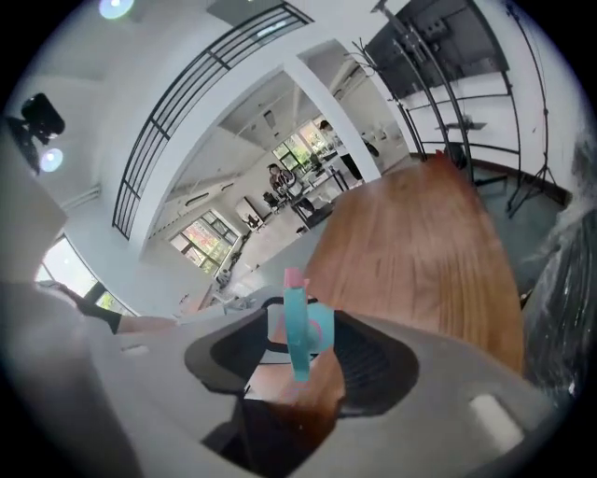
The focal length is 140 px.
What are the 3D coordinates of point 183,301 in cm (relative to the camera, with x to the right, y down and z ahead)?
(-312.6, 165.5, 296.5)

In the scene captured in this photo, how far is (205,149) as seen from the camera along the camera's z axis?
2.31m

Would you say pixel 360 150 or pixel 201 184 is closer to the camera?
pixel 360 150

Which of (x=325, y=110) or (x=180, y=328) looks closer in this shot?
(x=180, y=328)

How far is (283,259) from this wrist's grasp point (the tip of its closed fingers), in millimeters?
2520

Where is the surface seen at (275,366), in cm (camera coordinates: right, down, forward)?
(-6.7, 35.1, 30.9)

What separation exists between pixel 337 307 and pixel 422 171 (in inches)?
25.30

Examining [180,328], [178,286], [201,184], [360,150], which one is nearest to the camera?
[180,328]

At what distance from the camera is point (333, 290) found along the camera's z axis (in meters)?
0.39

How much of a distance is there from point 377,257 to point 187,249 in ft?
19.03

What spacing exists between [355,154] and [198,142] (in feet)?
8.05

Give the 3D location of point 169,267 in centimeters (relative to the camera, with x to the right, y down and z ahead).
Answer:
(-369.6, 79.6, 310.7)

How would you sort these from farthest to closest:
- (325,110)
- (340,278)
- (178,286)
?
(178,286) → (325,110) → (340,278)

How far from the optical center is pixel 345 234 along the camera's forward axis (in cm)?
52.4

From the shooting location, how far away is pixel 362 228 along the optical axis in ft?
1.60

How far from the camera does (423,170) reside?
0.46 m

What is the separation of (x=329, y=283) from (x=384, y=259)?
17.3cm

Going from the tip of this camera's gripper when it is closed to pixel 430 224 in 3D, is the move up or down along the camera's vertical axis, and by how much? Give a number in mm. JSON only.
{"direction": "up", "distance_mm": 94}

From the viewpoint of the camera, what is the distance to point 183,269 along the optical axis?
3477 mm

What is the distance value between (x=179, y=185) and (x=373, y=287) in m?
4.06

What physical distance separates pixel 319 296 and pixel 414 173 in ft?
2.11

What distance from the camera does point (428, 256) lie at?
0.864ft

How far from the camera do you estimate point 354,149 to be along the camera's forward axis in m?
1.85

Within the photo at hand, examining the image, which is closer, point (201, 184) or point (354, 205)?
point (354, 205)

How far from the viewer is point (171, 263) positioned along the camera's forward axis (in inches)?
126.52

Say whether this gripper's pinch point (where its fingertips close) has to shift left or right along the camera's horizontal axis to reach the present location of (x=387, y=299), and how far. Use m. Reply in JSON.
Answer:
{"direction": "right", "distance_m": 0.202}

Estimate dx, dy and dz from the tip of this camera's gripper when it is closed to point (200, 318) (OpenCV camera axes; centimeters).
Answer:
(-11.4, 4.3, 3.0)
